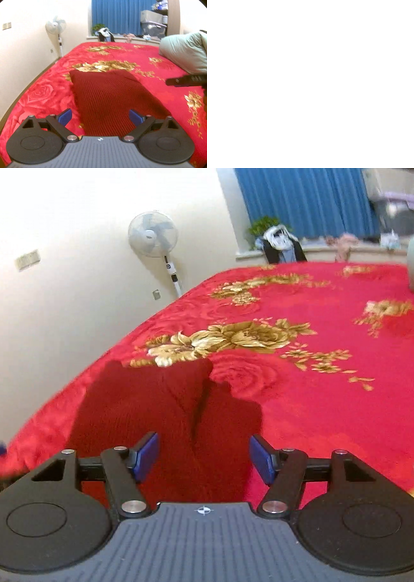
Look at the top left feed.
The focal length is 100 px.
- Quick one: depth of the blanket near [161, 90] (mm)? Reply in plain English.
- Along the camera's viewing axis, the blanket near [161, 90] is 417 mm out.
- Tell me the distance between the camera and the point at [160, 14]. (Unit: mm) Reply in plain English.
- From the viewpoint of this photo, the point at [160, 14] is 1593 mm away.
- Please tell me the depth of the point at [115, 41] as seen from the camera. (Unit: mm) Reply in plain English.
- The z-distance from the camera to the point at [115, 41] is 1958 mm.
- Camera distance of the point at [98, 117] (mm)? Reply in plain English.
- From the lens, the point at [98, 117] is about 243 mm away.
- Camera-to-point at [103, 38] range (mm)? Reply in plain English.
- The distance from the camera to the point at [103, 38] comes out to 1849 mm.
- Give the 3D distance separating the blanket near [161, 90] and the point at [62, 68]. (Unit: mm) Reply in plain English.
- Straight-line distance, the blanket near [161, 90] to the point at [62, 68]: 650 mm.
